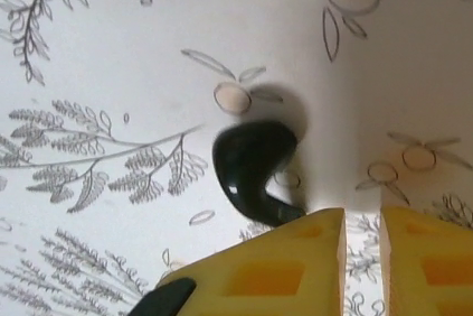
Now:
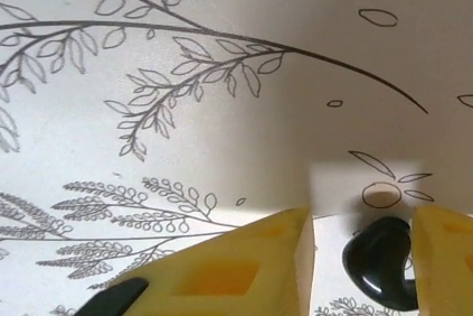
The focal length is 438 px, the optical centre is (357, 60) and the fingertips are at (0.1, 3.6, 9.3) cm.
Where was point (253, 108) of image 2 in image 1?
[90, 18]
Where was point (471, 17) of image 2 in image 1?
out of view
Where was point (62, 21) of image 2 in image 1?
out of view
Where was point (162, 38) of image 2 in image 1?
out of view
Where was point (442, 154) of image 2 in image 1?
[264, 42]
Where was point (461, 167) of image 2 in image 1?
[290, 56]
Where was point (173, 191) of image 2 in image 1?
[76, 111]
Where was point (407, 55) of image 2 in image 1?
out of view
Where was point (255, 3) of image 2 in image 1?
out of view
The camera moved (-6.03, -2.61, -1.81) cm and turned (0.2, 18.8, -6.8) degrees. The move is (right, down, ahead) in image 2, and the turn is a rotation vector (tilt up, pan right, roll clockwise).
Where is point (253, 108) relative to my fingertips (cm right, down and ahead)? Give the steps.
Match in image 1: (90, 18)
Lens distortion: small
Corrected for the turn = (90, 18) rotated by (-0.2, -18.8, 6.8) degrees = (-157, -46)
Shift in x = -157 - 253 = -410 px
Pixels from centre = -157 - 357 = -514 px
Depth = (focal length × move right - pixels from centre × move ahead) / shift = (438 × (-6.03) - (-514) × (-1.81)) / (-410) = (-2641.14 - 930.34) / (-410) = -3571.48 / (-410) = 8.7 cm
Right of the camera = (x - centre x) × depth / focal length = (253 - 357) × 8.7 / 438 = -2.1 cm
Down from the camera = (y - centre y) × depth / focal length = (108 - 60) × 8.7 / 438 = 1.0 cm
From the fingertips = (right, down, depth) - fingertips = (-2.1, 1.0, 8.7) - (0.1, 3.6, 9.3) = (-2.2, -2.6, -0.6) cm
Between the fingers? no
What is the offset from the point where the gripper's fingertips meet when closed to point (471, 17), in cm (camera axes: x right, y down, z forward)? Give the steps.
Match in image 1: out of view, so can't triangulate
Estimated depth ≈ 7.7 cm
Right of the camera = (x - centre x) × depth / focal length = (471 - 357) × 7.7 / 438 = 2.0 cm
Down from the camera = (y - centre y) × depth / focal length = (17 - 60) × 7.7 / 438 = -0.8 cm
From the fingertips = (right, down, depth) - fingertips = (2.0, -0.8, 7.7) - (0.1, 3.6, 9.3) = (1.9, -4.4, -1.6) cm
Between the fingers? no
